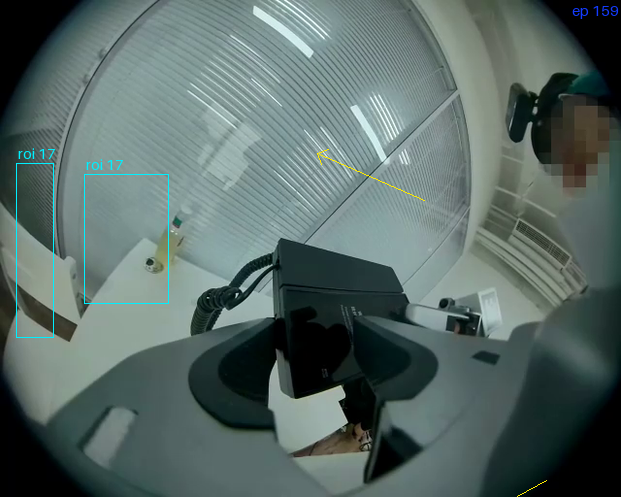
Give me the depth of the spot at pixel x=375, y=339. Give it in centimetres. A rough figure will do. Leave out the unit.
8

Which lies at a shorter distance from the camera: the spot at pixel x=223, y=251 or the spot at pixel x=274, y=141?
spot at pixel x=274, y=141

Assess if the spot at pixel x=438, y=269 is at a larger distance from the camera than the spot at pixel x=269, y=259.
yes

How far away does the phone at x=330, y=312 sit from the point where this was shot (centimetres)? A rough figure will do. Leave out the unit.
11

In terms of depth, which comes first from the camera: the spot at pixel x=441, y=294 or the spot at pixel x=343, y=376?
spot at pixel x=343, y=376

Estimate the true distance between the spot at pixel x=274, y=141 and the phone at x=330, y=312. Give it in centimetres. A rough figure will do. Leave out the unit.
49

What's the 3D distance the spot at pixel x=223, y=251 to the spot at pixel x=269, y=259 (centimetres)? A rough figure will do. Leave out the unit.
50

